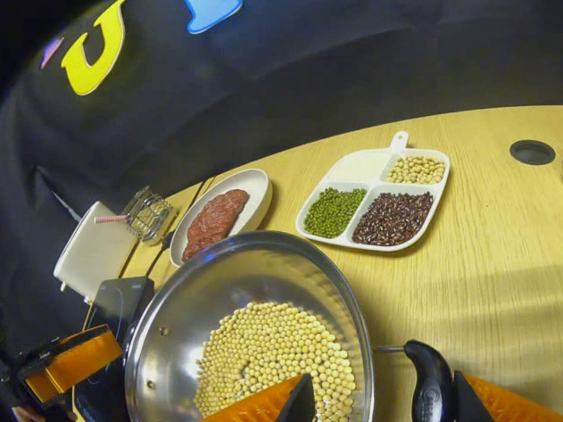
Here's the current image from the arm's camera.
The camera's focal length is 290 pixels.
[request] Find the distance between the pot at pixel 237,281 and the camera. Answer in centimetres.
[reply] Estimated at 29.9 centimetres.
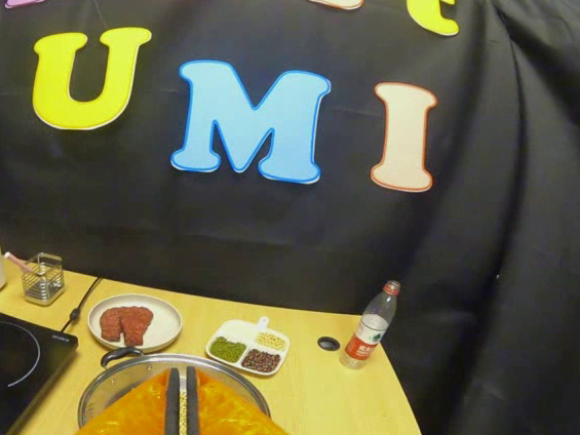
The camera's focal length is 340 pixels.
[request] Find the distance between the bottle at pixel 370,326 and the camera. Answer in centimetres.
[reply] Estimated at 62.6 centimetres.
